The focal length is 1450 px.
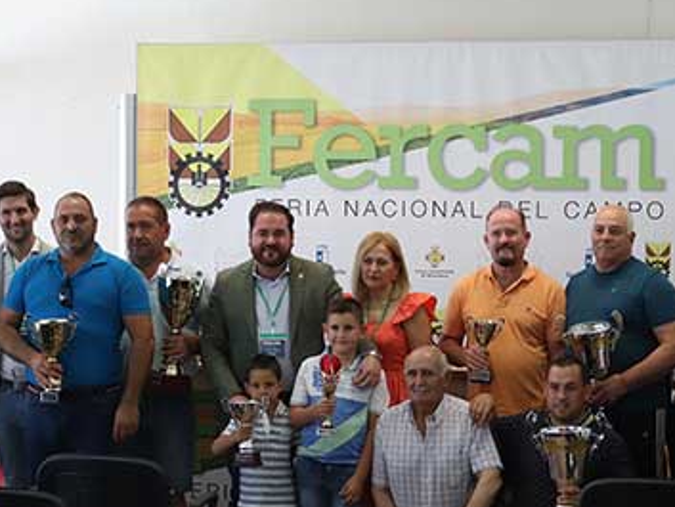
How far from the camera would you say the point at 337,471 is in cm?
597

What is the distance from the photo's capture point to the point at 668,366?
229 inches

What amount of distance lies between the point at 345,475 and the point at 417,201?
10.8ft

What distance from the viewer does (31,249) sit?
6552 millimetres

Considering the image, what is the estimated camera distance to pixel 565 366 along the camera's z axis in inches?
211

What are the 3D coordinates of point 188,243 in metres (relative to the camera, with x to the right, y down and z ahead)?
(-0.94, -0.06, 9.20)

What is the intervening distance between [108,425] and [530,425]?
5.80 feet

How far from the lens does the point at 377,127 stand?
29.6 ft

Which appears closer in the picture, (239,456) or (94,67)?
(239,456)

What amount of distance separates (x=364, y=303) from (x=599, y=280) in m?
1.01

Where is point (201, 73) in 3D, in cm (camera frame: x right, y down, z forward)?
(-85, -112, 918)

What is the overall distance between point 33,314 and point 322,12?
404cm

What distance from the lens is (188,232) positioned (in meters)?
9.20

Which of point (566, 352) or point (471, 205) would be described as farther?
point (471, 205)

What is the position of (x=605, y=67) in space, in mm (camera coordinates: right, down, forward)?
(1610, -1113, 8775)

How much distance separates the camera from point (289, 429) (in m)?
6.05

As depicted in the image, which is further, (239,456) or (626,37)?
(626,37)

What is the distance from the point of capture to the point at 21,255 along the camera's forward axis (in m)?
6.55

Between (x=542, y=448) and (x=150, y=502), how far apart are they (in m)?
1.51

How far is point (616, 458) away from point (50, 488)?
2122mm

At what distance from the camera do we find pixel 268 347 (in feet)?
20.5
